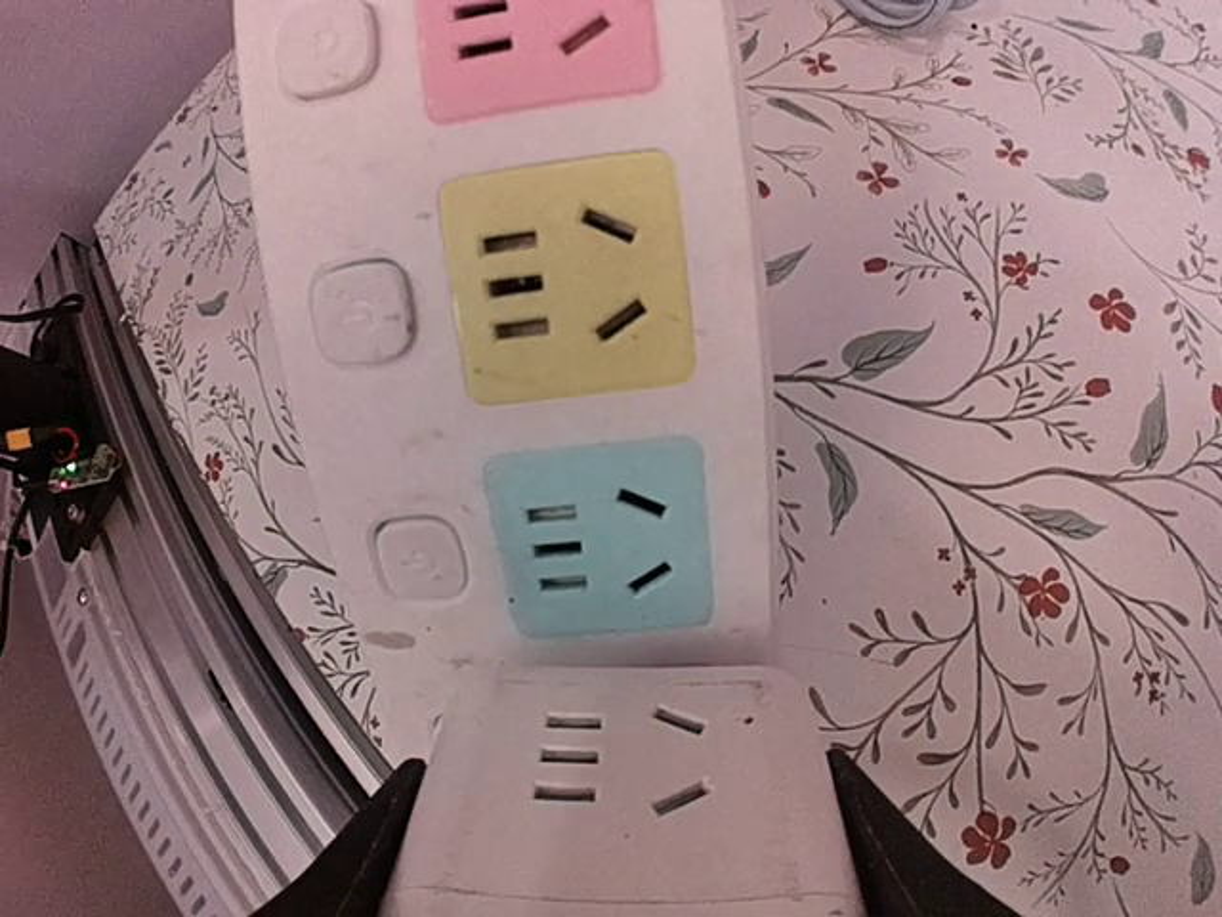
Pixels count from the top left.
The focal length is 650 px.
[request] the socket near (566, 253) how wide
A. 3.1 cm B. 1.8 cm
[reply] A
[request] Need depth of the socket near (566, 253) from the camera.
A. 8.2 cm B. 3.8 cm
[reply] A
